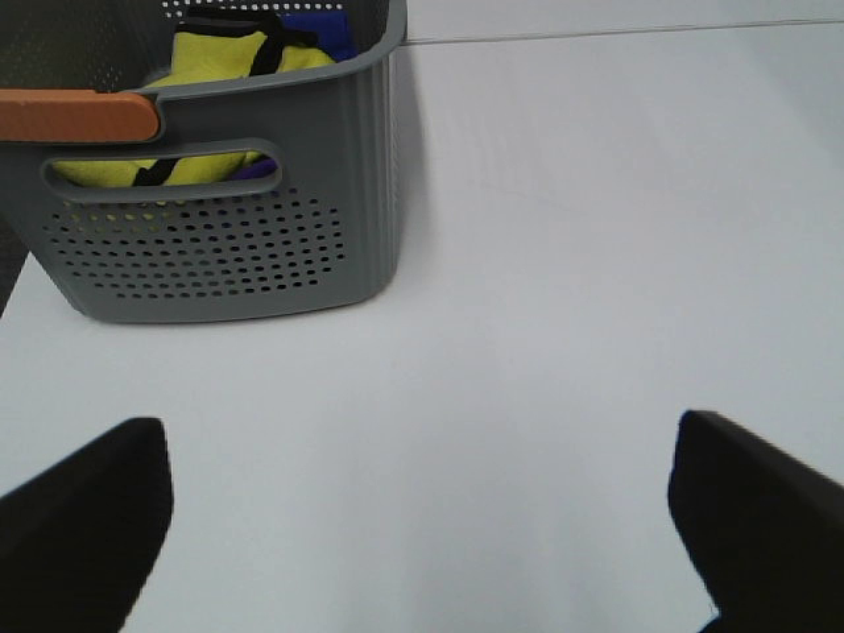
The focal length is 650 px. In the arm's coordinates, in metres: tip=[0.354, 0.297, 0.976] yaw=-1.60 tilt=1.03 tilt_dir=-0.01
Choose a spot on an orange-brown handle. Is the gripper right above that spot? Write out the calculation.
Orange-brown handle: pixel (73, 118)
Where the gripper would land: below the picture
Gap right in the picture ~ -0.151 m
Gap up in the picture ~ 0.187 m
Picture right, in the arm's axes = (cos(yaw), sin(yaw)) = (cos(-1.60), sin(-1.60)) = (-0.029, -1.000)
Picture up, in the arm's axes = (-sin(yaw), cos(yaw)) = (1.000, -0.029)
Move = gap right * picture right + gap up * picture up = -0.151 * (-0.029, -1.000) + 0.187 * (1.000, -0.029) = (0.191, 0.146) m
Goal = tip + move = (0.354, 0.297) + (0.191, 0.146) = (0.545, 0.443) m
Length of the move = sqrt(0.191**2 + 0.146**2) = 0.240 m
Lined up (within 0.02 m)? 0.240 >= 0.02, so no
